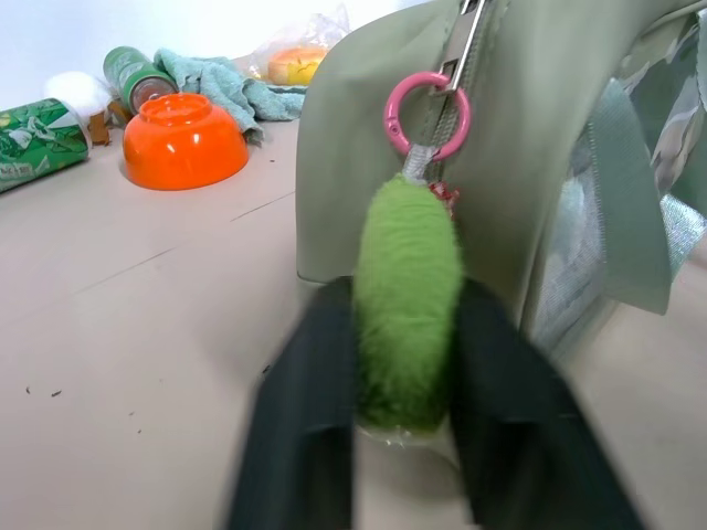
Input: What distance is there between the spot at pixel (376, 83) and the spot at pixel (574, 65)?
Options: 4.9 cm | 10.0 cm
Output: 4.9 cm
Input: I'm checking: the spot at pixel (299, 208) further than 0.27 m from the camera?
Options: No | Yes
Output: No
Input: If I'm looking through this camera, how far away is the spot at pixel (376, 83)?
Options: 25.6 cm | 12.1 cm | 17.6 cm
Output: 12.1 cm
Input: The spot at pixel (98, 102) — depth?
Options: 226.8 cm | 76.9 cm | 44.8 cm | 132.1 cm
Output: 44.8 cm
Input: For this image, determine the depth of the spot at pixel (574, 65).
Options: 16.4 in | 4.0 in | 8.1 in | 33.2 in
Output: 4.0 in
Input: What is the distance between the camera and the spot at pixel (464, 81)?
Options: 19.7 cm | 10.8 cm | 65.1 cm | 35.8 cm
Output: 10.8 cm
